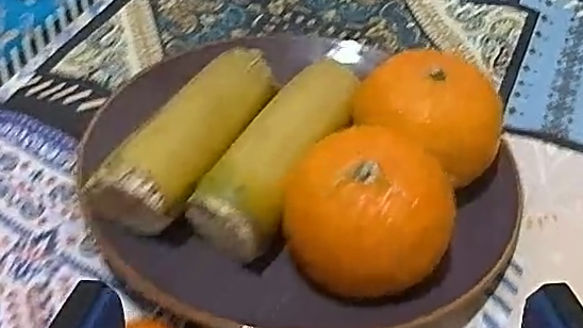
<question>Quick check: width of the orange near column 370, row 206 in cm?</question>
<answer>6.1</answer>
